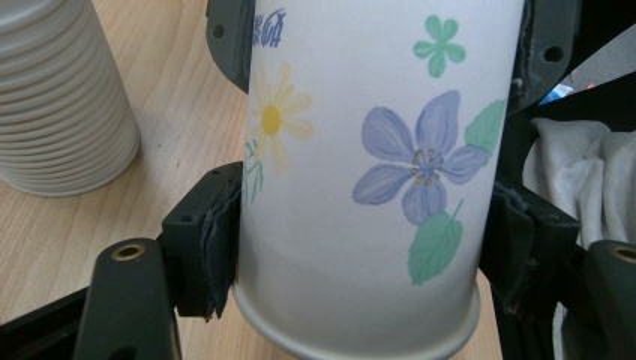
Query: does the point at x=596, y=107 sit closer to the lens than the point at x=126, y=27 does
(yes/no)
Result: no
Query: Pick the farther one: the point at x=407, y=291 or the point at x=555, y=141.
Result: point at x=555, y=141
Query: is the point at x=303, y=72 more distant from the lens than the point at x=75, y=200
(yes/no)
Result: no
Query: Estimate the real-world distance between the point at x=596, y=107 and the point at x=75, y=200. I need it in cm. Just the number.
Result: 48.0
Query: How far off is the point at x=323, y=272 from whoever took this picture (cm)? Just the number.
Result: 6.2
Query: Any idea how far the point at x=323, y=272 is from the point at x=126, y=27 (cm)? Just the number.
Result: 25.6
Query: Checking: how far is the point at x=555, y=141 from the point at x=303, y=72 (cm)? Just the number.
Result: 31.7
